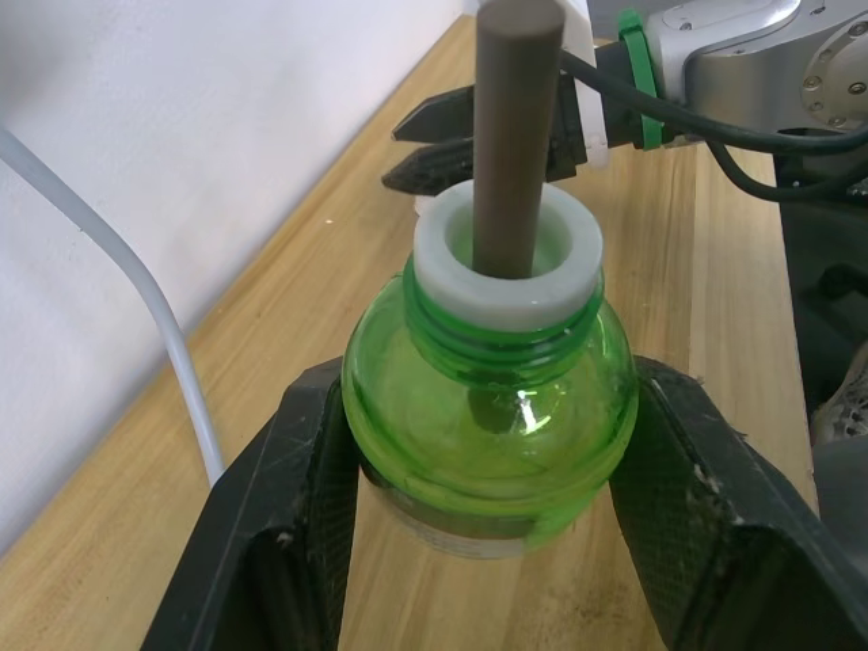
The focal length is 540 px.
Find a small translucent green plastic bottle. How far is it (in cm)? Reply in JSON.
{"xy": [490, 387], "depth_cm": 6.5}
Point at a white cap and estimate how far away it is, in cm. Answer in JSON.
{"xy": [540, 301], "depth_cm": 5.7}
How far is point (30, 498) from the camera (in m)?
0.216
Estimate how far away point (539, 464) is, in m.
0.067
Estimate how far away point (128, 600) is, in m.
0.188
